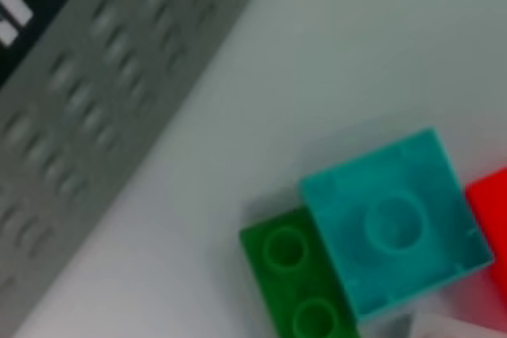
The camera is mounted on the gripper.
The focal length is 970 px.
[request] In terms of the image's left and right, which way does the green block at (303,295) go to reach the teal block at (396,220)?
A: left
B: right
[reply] B
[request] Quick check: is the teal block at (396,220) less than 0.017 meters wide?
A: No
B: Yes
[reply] A
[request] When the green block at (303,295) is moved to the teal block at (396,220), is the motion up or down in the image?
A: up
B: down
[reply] A
